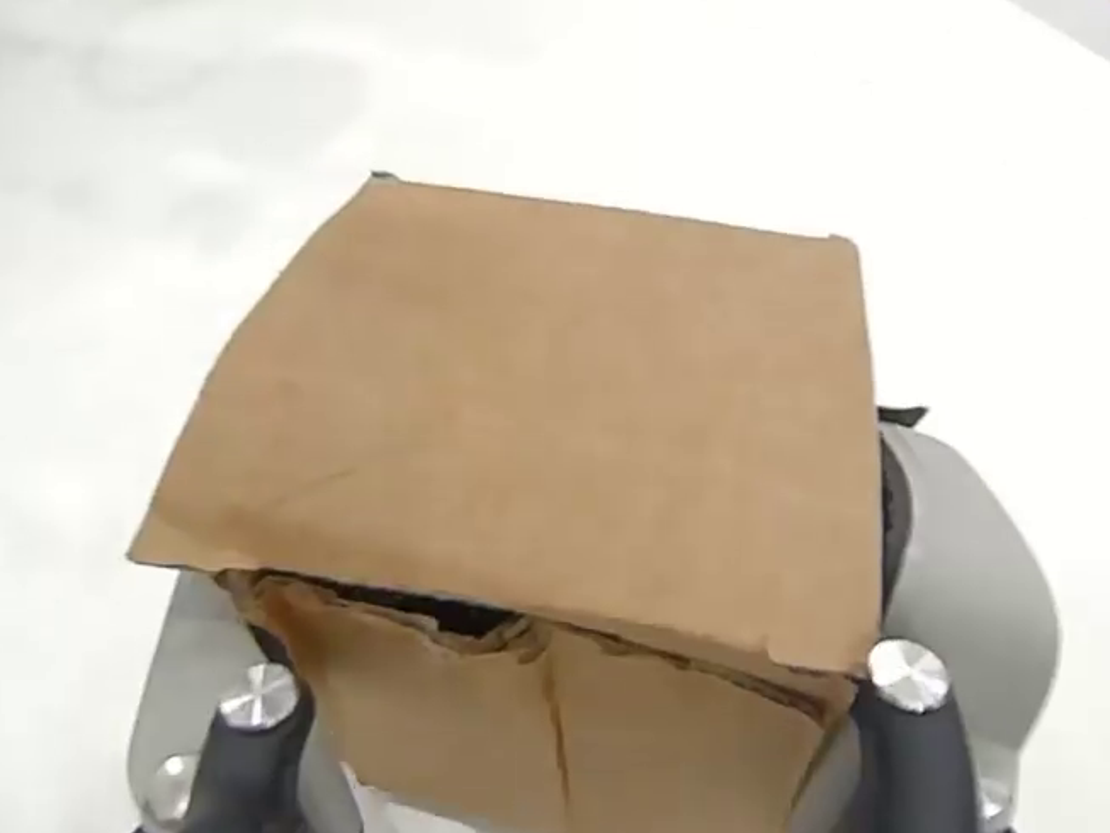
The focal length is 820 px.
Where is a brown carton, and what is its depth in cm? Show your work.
Position in the image: (605, 432)
Edges: (189, 421), (877, 583)
Size in the image = sqrt((877 - 189)**2 + (583 - 421)**2) = 707 px
Actual size ~ 7.8 cm
Depth = focal length * actual size / size in the image = 820 * 7.8 / 707 = 9.0 cm
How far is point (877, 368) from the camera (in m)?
0.22
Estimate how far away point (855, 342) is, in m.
0.10
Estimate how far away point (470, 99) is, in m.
0.27
